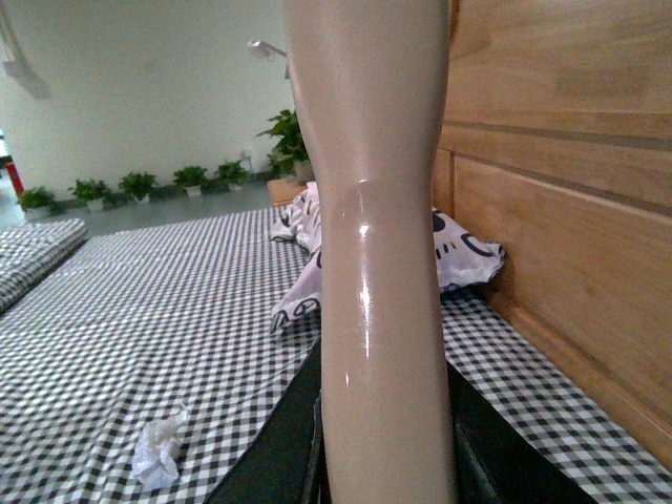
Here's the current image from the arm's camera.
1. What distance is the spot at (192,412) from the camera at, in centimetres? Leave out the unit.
57.7
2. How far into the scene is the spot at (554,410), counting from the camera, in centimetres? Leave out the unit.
50.9
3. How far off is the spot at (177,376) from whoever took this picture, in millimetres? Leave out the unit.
659
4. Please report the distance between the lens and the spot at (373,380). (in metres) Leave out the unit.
0.071
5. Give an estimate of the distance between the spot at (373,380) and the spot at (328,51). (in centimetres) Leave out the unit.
7.3
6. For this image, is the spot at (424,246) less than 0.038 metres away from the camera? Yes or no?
No
